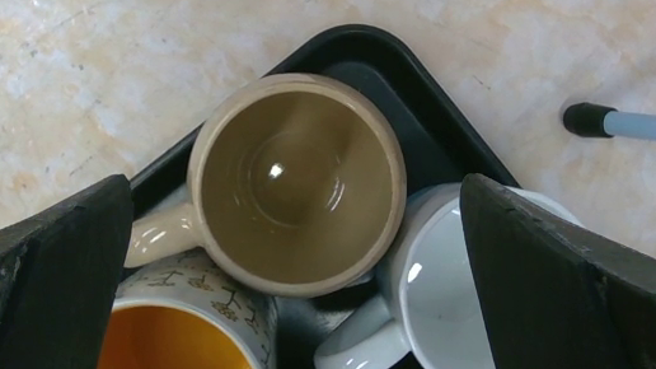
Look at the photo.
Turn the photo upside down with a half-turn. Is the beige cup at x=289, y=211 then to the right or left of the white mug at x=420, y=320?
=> Right.
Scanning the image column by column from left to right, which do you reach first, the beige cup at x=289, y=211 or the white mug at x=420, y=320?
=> The beige cup.
